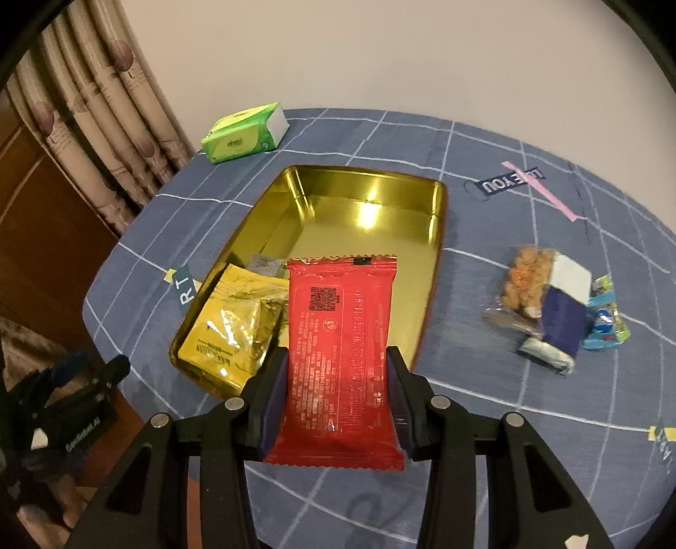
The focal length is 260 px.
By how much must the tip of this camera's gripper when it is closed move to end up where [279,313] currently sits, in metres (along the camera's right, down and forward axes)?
(-0.045, -0.016, 0.067)

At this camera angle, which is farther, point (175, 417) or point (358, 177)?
point (358, 177)

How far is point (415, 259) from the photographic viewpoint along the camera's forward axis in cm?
23.3

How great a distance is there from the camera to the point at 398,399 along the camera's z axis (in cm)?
8.9

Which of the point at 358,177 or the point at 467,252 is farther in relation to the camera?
the point at 358,177

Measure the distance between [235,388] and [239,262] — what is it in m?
0.119

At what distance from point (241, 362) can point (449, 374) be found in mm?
155

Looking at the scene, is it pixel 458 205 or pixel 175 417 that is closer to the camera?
pixel 175 417

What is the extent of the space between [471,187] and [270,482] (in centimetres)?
36.7

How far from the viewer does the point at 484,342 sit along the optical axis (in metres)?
0.186

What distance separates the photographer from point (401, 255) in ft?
0.782

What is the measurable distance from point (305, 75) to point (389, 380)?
0.555 m

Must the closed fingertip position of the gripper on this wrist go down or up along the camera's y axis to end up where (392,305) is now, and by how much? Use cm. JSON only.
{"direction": "up", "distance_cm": 2.2}

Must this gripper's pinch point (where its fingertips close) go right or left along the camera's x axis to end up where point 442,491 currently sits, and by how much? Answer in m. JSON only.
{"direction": "right", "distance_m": 0.023}

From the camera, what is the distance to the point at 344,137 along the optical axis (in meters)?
0.367

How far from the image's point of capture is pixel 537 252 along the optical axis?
189 millimetres

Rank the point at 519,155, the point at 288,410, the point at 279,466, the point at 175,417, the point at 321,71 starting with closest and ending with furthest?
the point at 288,410 < the point at 279,466 < the point at 175,417 < the point at 519,155 < the point at 321,71

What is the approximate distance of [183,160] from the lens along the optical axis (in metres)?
0.737

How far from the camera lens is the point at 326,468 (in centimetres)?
15.8

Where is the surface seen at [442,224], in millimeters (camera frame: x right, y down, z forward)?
(84, -50, 192)

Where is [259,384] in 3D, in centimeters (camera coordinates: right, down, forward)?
(-2.8, 3.5, 8.7)

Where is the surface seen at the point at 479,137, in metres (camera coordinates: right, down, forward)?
(0.230, -0.241, 0.325)

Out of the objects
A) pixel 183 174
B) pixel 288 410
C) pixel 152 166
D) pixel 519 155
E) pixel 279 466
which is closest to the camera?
pixel 288 410

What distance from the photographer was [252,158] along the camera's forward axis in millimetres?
382

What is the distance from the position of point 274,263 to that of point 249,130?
0.274 metres

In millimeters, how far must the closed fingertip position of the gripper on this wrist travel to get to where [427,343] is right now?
97

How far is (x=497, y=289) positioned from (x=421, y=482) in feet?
0.573
